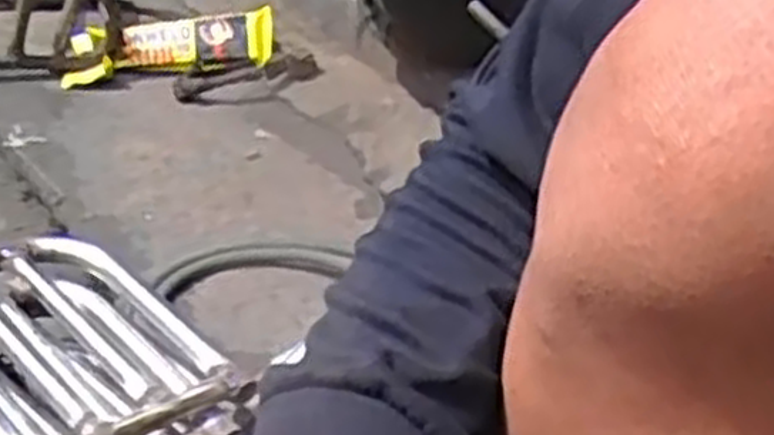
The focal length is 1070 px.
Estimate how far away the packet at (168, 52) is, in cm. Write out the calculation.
Endpoints: (67, 58), (275, 33)
Real size ≈ 29.5 cm
Apparent size = √((275 − 67)² + (58 − 33)²) = 209 px
Depth = focal length × real size ÷ apparent size = 1070 × 29.5 ÷ 209 = 151.0 cm
